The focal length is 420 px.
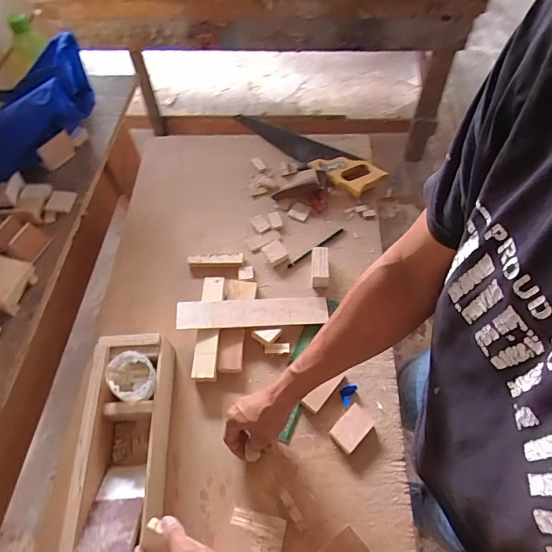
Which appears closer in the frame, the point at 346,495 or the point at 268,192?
the point at 346,495

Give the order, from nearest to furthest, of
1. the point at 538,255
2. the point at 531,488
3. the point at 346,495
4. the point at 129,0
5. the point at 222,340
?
the point at 538,255
the point at 531,488
the point at 346,495
the point at 222,340
the point at 129,0

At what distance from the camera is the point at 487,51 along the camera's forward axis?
2.22m

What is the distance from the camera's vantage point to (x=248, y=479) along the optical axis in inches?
24.10

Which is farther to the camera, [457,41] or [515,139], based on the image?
[457,41]

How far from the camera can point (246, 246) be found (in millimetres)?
823

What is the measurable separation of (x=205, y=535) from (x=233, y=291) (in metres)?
0.38

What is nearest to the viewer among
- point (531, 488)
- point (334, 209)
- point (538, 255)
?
point (538, 255)

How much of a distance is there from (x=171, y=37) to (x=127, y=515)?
153.9 centimetres

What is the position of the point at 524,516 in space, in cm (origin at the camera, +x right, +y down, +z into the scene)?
(17.6, 17.0, 29.4)

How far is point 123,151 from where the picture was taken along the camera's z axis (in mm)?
1160

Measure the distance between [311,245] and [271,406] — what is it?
14.27 inches

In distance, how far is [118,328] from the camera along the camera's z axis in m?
0.73

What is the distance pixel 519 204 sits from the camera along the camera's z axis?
0.27 m

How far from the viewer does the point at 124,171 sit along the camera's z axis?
119.6 centimetres

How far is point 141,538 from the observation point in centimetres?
49.6

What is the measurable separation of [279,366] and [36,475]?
1103 millimetres

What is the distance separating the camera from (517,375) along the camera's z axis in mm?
302

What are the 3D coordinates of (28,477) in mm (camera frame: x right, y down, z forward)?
(-780, 634, 1313)

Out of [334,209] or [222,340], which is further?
[334,209]

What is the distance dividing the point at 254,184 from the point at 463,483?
2.249 feet

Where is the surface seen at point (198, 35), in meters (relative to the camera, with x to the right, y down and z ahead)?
(-0.277, -0.862, 1.492)

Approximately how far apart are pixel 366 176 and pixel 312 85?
1661 mm
